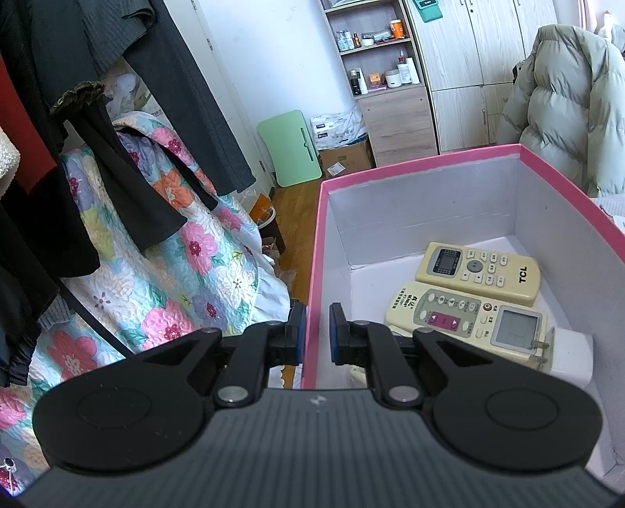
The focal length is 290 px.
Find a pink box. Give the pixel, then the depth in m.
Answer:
[422,166], 0.247 m

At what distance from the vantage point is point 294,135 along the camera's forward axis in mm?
2198

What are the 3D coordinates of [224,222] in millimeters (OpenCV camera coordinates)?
(-329, -64, 1016)

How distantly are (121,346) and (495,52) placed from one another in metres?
2.265

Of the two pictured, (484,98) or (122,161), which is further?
(484,98)

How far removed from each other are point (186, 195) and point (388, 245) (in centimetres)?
75.3

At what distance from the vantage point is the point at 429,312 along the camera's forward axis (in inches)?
8.82

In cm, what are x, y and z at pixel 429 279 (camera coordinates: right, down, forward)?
(10.6, 3.7, 25.5)

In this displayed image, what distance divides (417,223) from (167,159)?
0.796m

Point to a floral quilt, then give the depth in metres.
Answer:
(188,274), 0.820 metres

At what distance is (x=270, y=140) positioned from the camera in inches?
88.84

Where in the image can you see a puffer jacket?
[566,98]

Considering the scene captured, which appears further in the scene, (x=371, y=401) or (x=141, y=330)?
(x=141, y=330)

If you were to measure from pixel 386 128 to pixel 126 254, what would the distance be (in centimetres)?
171.0

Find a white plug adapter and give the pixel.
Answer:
(563, 352)

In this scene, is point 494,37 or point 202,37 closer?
point 494,37

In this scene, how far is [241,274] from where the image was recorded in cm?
98.5

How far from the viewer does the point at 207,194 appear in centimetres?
93.1

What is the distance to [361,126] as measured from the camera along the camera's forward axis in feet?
6.390

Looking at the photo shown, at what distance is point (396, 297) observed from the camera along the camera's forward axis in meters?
0.249

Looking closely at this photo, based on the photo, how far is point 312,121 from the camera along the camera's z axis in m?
1.975
